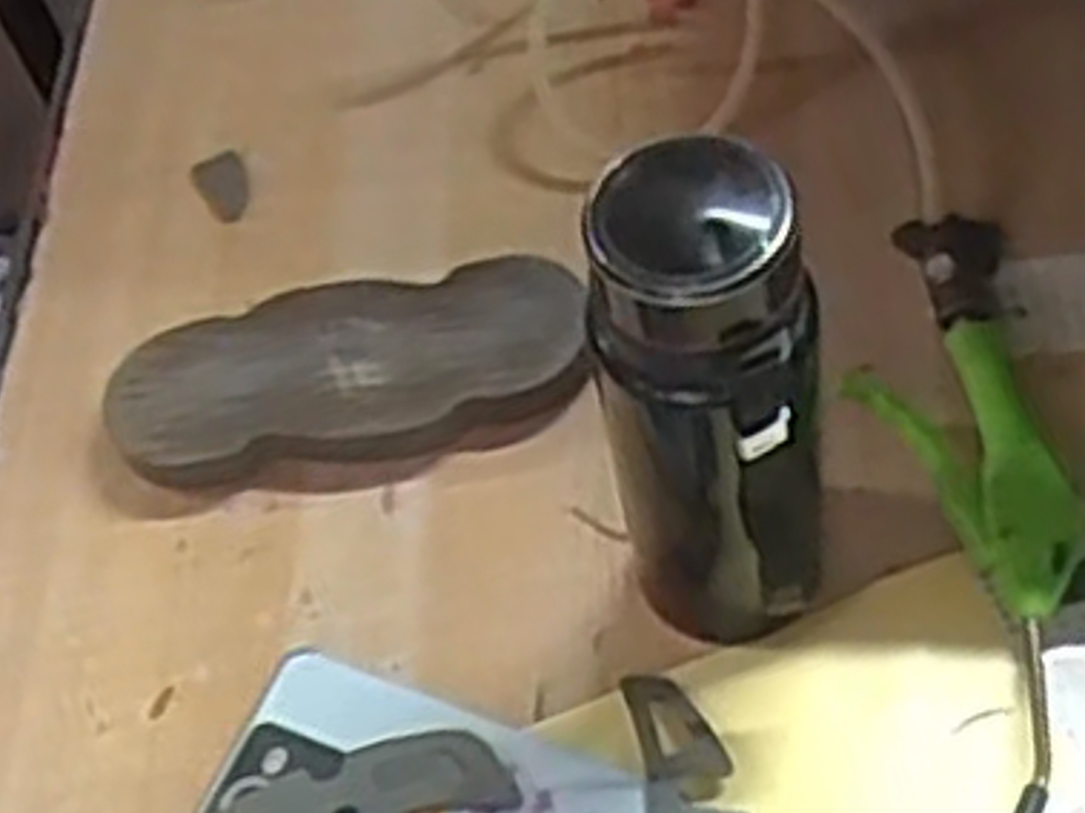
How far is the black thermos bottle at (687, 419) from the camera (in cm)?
59.6
